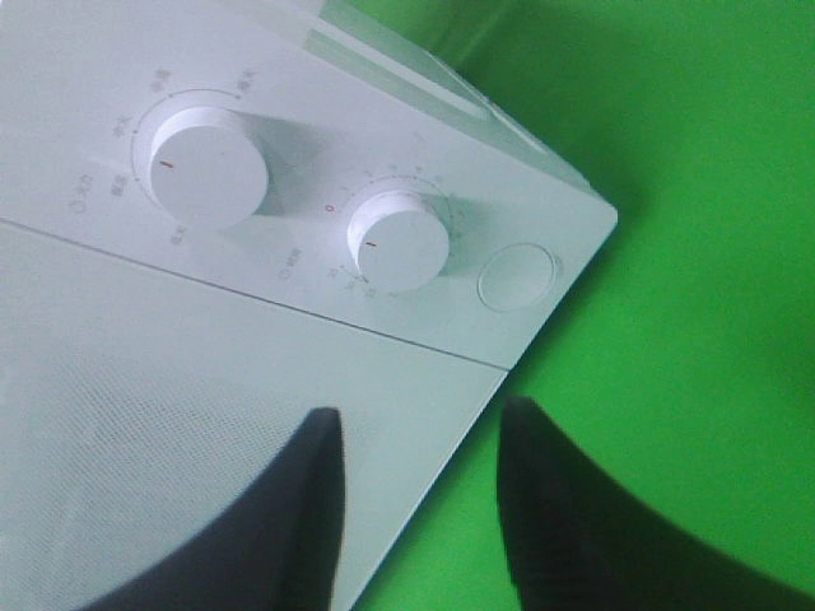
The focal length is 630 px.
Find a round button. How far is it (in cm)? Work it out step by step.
Position in the image: (516, 276)
Opposite edges: (482, 302), (549, 255)
Apparent size = sqrt((549 - 482)^2 + (302 - 255)^2) = 82 px
Actual size ≈ 3.4 cm
Distance from the camera = focal length * actual size / apparent size = 630 * 3.4 / 82 = 26.1 cm
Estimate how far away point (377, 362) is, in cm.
27.4
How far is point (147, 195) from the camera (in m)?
0.21
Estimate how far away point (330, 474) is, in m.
0.09
